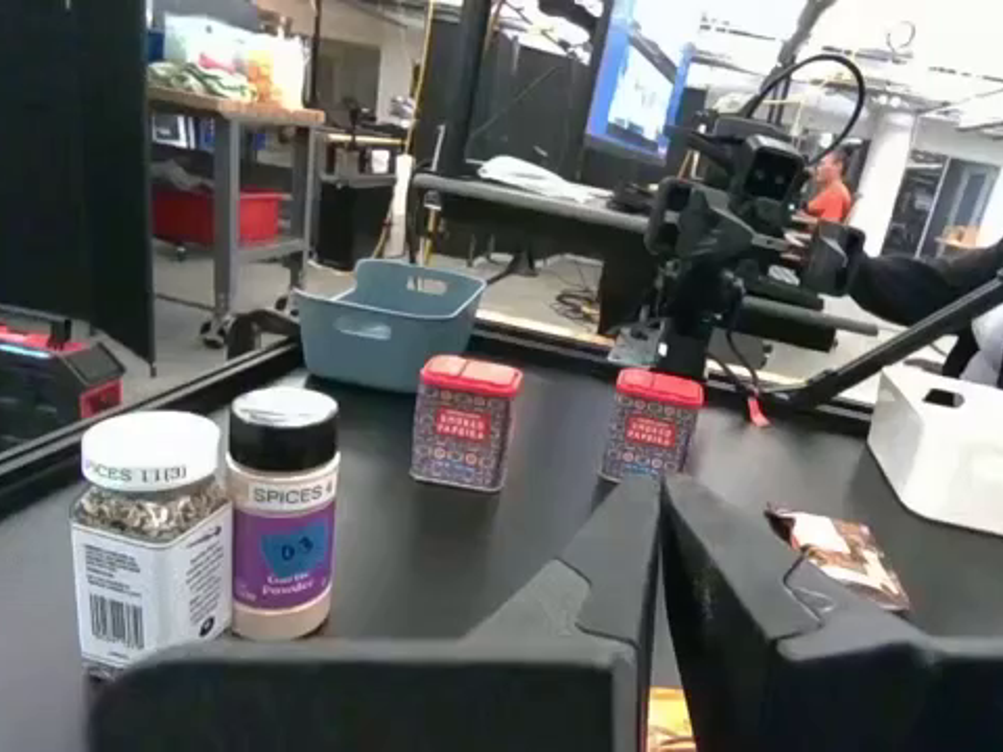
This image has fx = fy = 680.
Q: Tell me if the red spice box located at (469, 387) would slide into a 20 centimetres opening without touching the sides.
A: yes
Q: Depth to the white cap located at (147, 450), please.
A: Somewhere near 24.7 centimetres.
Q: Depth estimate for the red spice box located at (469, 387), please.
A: Estimated at 45.0 centimetres.
